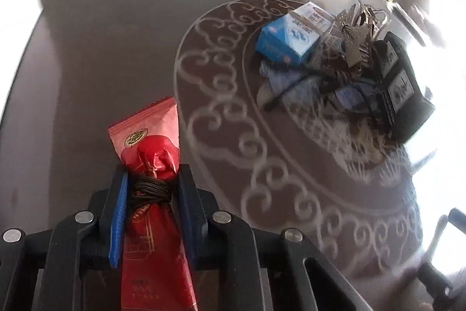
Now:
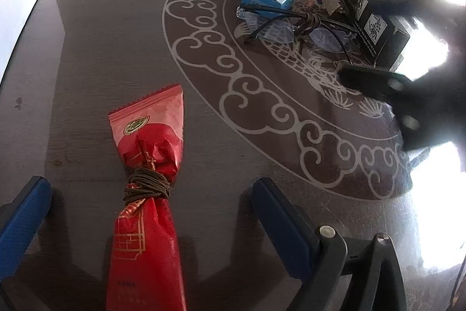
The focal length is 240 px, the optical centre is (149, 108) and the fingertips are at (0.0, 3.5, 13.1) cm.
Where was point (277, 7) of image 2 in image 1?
[304, 62]
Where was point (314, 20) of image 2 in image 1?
[344, 79]
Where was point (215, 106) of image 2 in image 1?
[237, 208]
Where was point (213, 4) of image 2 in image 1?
[231, 56]
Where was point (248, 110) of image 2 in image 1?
[271, 210]
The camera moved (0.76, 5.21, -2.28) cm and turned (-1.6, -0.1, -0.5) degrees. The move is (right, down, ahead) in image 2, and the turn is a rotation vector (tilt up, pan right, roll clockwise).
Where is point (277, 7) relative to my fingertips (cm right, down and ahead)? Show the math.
Same point in image 1: (304, 62)
Lens distortion: too large to triangulate
Depth by eye ≈ 18.5 cm
Right of the camera ≈ 11.9 cm
Down from the camera ≈ -9.4 cm
From the fingertips = (right, down, depth) - fingertips = (11.9, -9.4, 18.5) - (0.0, 3.5, 13.1) = (11.9, -12.9, 5.4) cm
Is that point where the fingertips would close? no
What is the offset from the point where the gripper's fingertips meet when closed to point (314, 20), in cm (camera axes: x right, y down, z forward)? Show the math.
Same point in image 1: (344, 79)
Lens distortion: too large to triangulate
Depth by eye ≈ 18.2 cm
Right of the camera ≈ 16.3 cm
Down from the camera ≈ -8.7 cm
From the fingertips = (right, down, depth) - fingertips = (16.3, -8.7, 18.2) - (0.0, 3.5, 13.1) = (16.3, -12.2, 5.1) cm
Is that point where the fingertips would close? no
